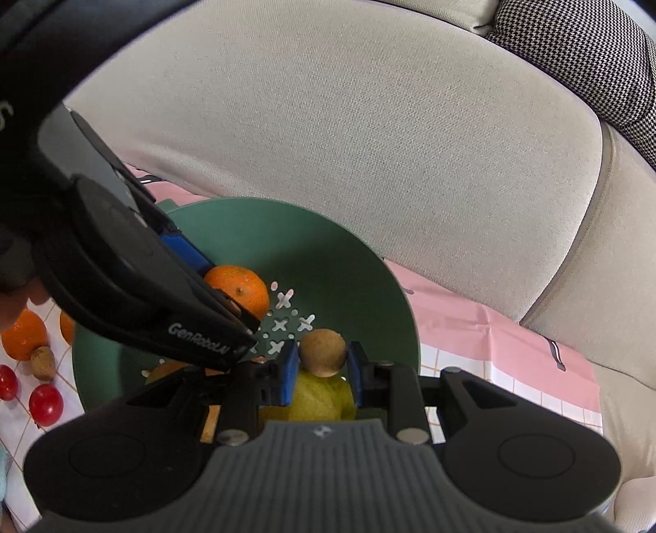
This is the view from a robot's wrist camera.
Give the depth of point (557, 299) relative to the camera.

approx. 322 millimetres

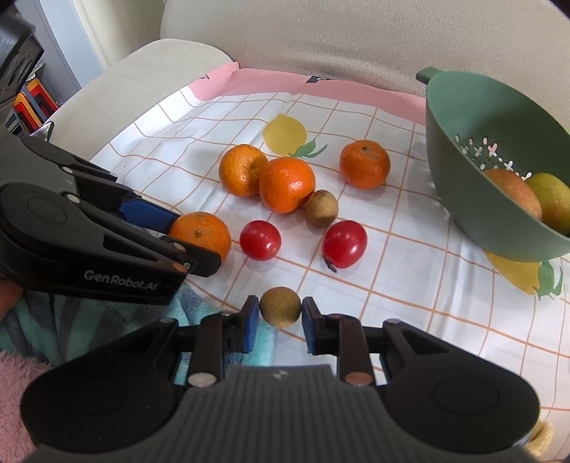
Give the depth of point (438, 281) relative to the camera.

approx. 172 millimetres

